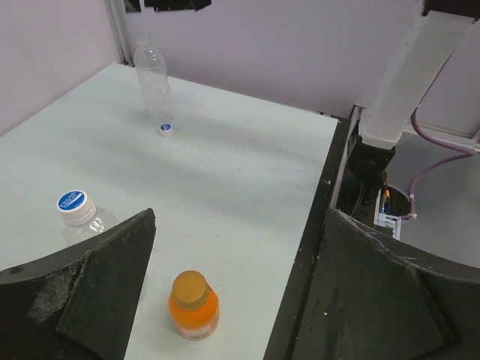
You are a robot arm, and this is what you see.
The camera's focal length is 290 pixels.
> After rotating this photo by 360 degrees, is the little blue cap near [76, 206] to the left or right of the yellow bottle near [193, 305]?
left
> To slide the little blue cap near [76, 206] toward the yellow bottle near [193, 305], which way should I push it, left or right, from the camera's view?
right
